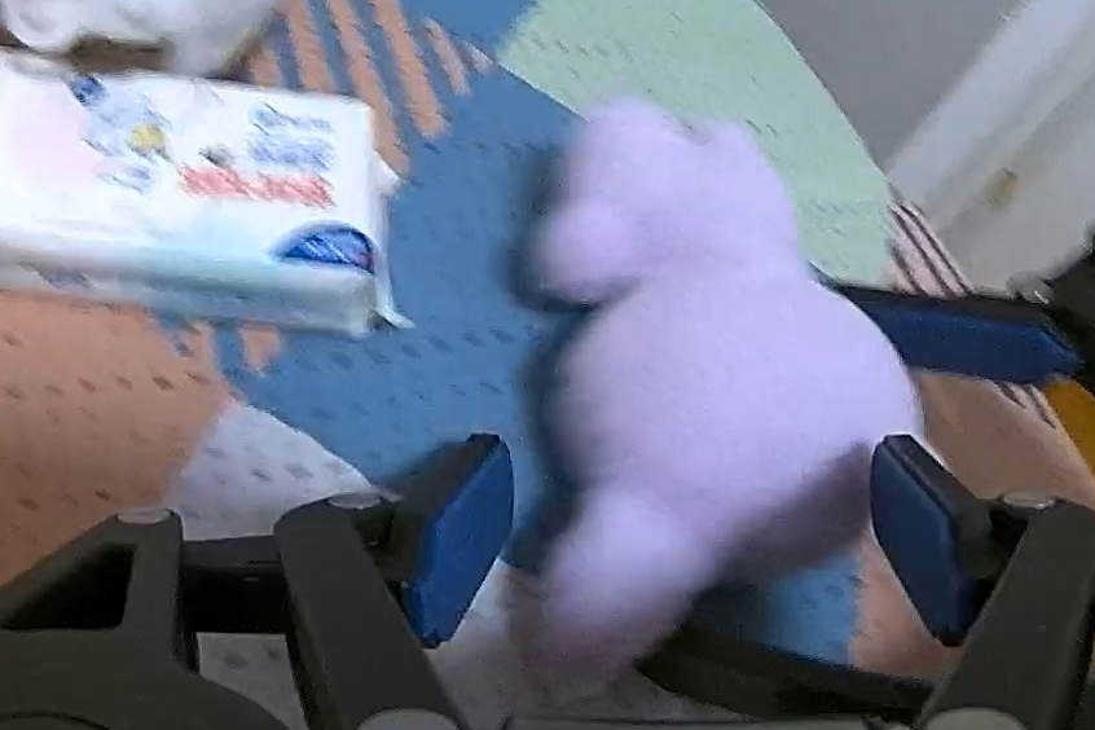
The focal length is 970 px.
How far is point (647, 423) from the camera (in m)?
0.15
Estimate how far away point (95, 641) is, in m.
0.06
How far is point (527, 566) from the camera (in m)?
0.16
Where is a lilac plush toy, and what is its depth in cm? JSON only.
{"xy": [726, 398], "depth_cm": 15.6}
